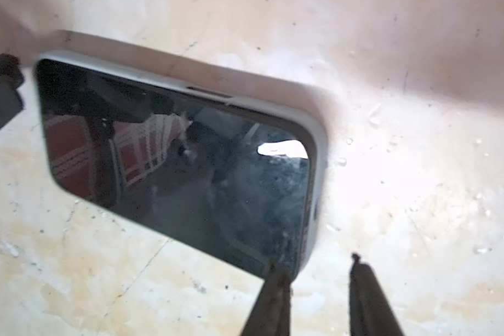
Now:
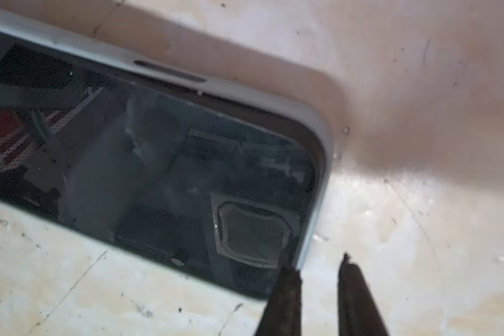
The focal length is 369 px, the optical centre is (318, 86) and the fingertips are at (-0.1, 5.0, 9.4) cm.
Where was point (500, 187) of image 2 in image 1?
[472, 188]
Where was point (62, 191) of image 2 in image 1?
[137, 189]
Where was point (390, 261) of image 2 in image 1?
[389, 250]
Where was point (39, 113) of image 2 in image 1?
[123, 129]
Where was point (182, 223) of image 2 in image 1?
[221, 217]
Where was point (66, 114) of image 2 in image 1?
[141, 131]
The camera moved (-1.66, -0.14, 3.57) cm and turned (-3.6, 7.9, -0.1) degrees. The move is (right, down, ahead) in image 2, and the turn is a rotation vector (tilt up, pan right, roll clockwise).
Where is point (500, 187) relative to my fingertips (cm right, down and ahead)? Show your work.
Match in image 1: (472, 188)
Lens distortion: small
With the camera's turn undone = (472, 188) rotated by (3.6, -7.9, 0.1) degrees = (413, 160)
Disparity in x = 413 - 500 = -87 px
Pixels from centre = 413 - 318 = 95 px
Depth = (focal length · move right - pixels from centre · move ahead) / disparity = (369 · (-1.66) - 95 · 3.57) / (-87) = (-612.54 - 339.15) / (-87) = -951.69 / (-87) = 10.9 cm
Right of the camera ≈ 5.4 cm
Down from the camera ≈ 2.8 cm
From the fingertips = (right, down, depth) - fingertips = (5.4, 2.8, 10.9) - (-0.1, 5.0, 9.4) = (5.5, -2.2, 1.5) cm
Between the fingers? no
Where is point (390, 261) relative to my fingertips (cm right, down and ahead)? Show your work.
Match in image 1: (389, 250)
Lens distortion: small
With the camera's turn undone = (389, 250) rotated by (3.6, -7.9, 0.1) degrees = (336, 221)
Disparity in x = 336 - 390 = -54 px
Pixels from centre = 336 - 318 = 18 px
Depth = (focal length · move right - pixels from centre · move ahead) / disparity = (369 · (-1.66) - 18 · 3.57) / (-54) = (-612.54 - 64.26) / (-54) = -676.8 / (-54) = 12.5 cm
Right of the camera ≈ 2.4 cm
Down from the camera ≈ 5.5 cm
From the fingertips = (right, down, depth) - fingertips = (2.4, 5.5, 12.5) - (-0.1, 5.0, 9.4) = (2.5, 0.5, 3.1) cm
Between the fingers? no
